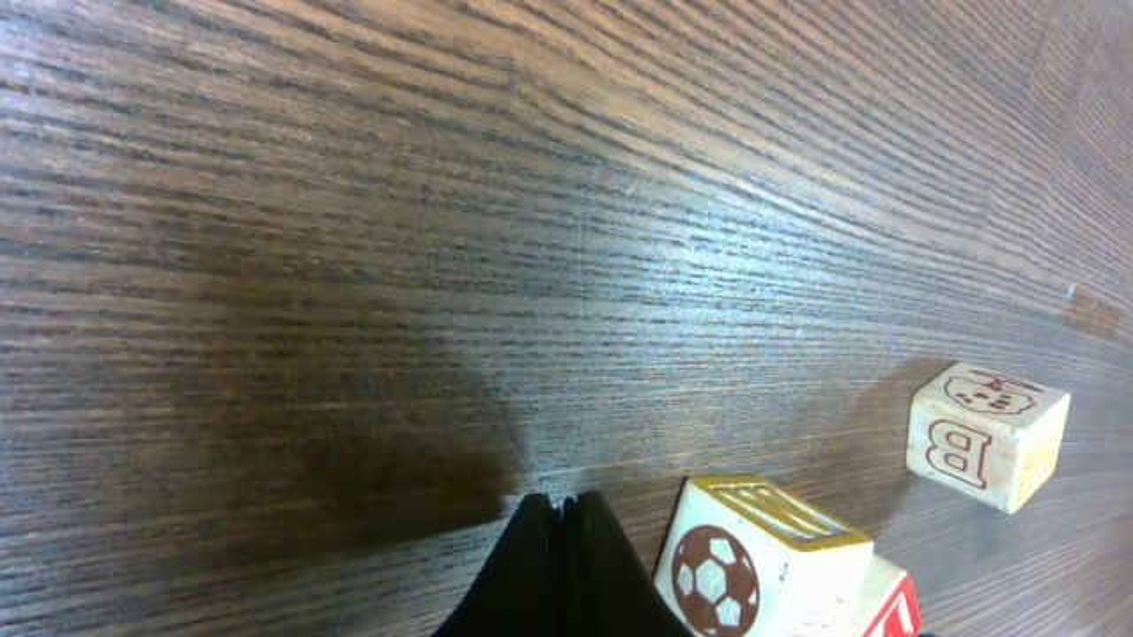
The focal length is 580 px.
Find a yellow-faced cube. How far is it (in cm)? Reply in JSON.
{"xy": [765, 560], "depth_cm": 10.6}
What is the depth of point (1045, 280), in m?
0.217
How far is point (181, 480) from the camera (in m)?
0.072
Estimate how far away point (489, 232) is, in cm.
8.6
